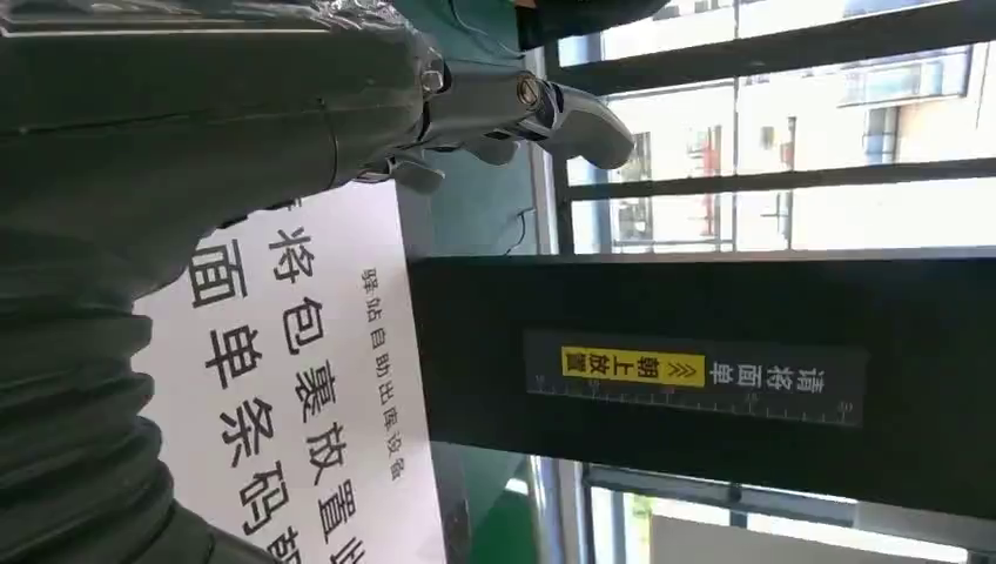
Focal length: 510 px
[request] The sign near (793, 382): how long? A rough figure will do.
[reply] Probably 174 millimetres.
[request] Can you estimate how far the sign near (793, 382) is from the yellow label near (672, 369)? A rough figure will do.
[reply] Roughly 58 millimetres in a straight line.
